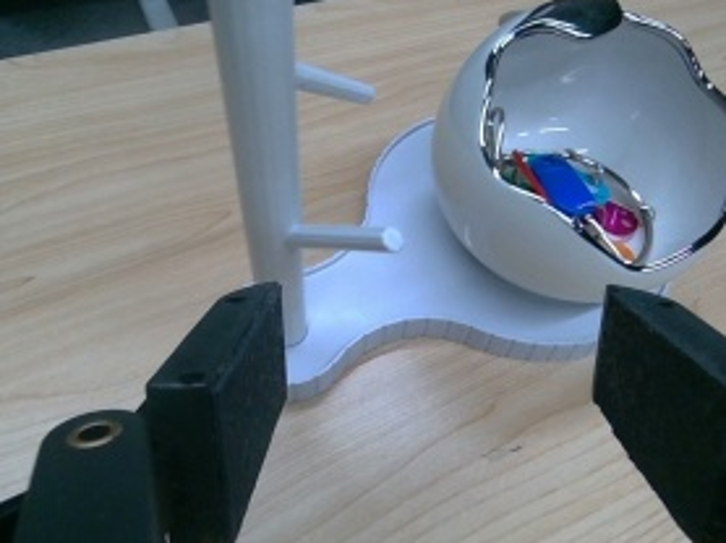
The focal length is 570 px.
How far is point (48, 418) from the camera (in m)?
0.231
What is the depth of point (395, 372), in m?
0.261
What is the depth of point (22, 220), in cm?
28.5
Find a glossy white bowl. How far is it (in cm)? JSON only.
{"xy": [583, 74], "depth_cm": 28.2}
